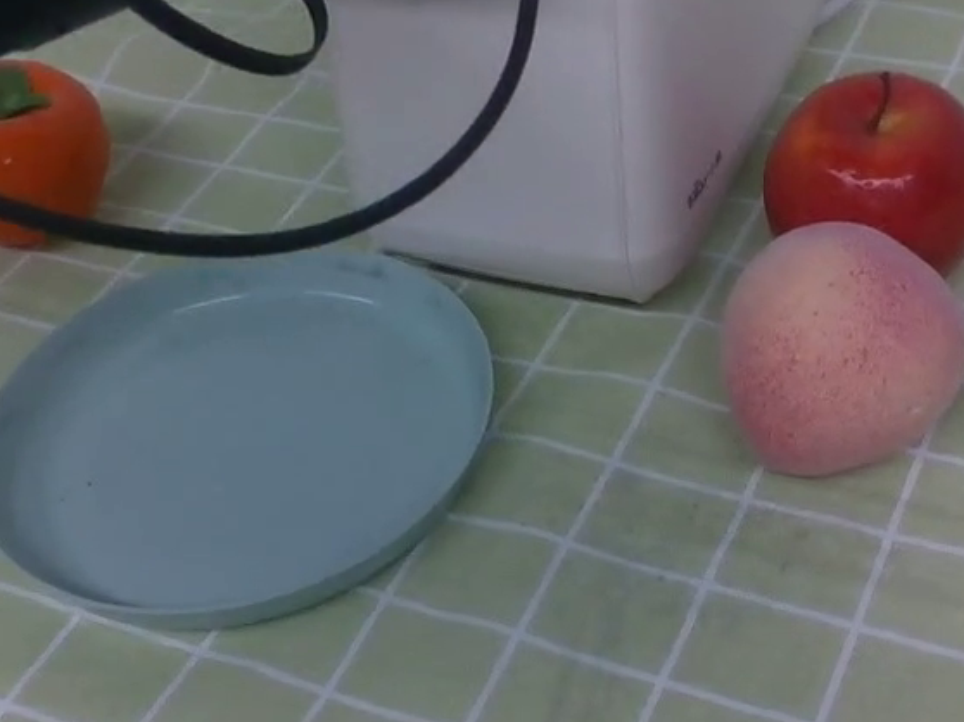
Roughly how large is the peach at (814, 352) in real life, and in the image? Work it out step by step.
True span ~ 7.8 cm
Edge pixels: (724, 383), (961, 304)
Span in the image = sqrt((961 - 724)**2 + (383 - 304)**2) = 250 px
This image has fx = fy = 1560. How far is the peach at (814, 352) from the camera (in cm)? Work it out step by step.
Distance = focal length * true span / span in the image = 1560 * 7.8 / 250 = 48.7 cm
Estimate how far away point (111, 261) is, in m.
0.687
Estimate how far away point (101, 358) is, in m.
0.618
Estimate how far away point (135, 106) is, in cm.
77.5
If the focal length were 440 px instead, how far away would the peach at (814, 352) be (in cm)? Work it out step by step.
Distance = focal length * true span / span in the image = 440 * 7.8 / 250 = 13.7 cm
